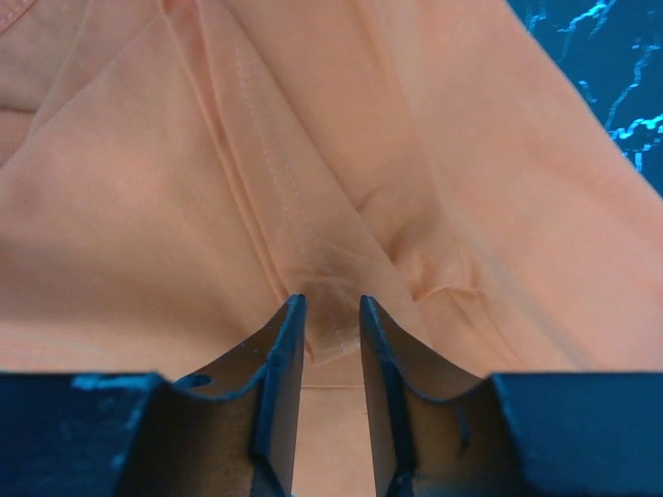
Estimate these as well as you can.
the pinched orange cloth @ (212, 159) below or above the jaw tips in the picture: Above.
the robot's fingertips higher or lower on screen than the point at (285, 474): Higher.
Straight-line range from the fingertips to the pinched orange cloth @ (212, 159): 3 inches.
